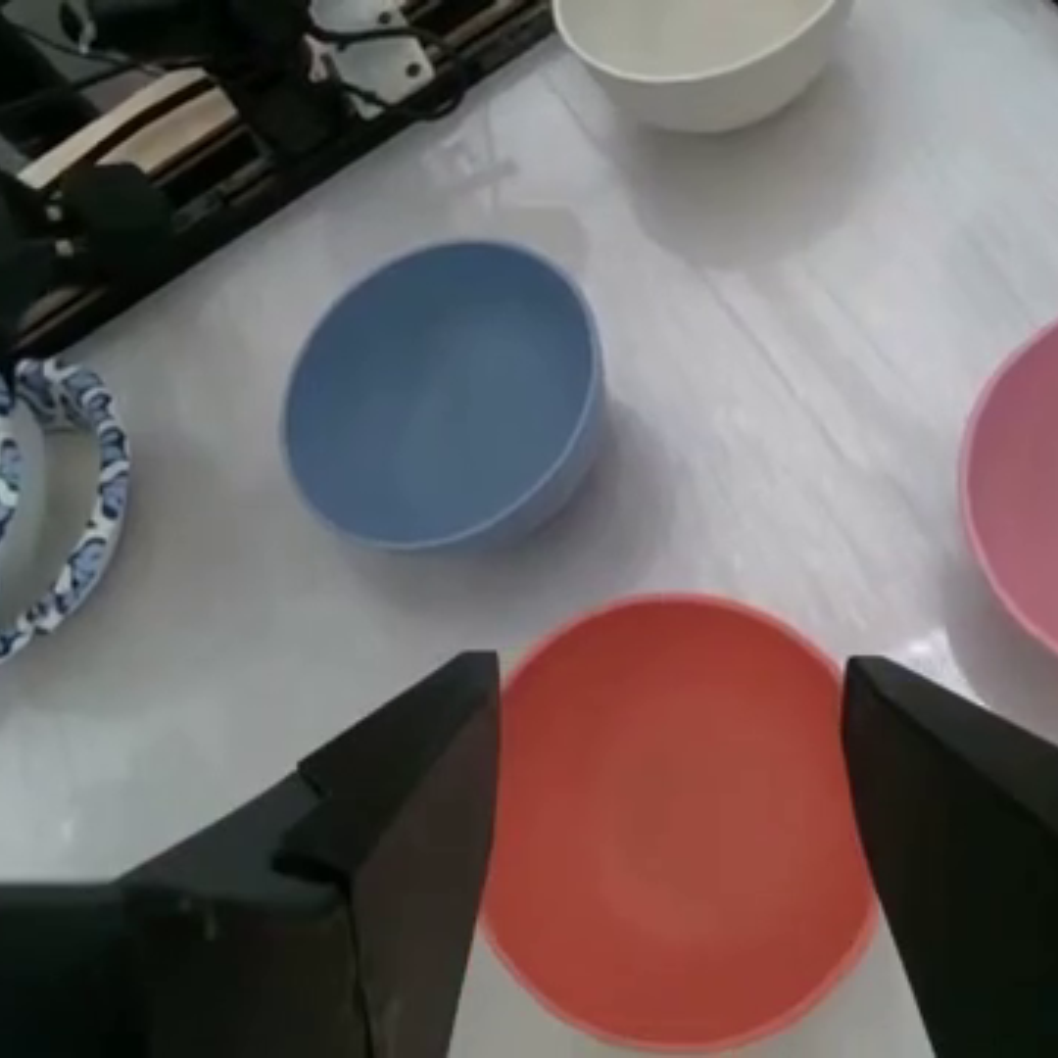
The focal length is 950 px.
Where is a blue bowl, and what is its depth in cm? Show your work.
Pixel: (445, 395)
Endpoints: (442, 245), (442, 548)
Size in the image = 548 − 245 = 303 px
Physical size ≈ 14.1 cm
Depth = focal length × physical size / size in the image = 950 × 14.1 / 303 = 44.2 cm
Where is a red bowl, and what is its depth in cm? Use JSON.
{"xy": [680, 891], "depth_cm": 36.0}
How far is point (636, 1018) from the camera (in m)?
0.308
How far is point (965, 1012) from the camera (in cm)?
7.8
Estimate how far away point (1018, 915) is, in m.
0.070
